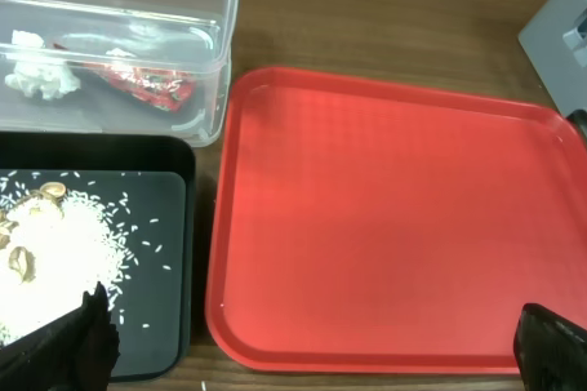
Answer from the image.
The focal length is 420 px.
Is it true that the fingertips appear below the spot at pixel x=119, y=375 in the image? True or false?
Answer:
False.
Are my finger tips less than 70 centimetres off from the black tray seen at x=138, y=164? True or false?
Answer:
True.
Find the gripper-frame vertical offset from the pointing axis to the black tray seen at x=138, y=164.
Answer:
Down: 7.7 centimetres.
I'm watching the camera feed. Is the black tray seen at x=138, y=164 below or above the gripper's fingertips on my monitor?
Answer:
Above.
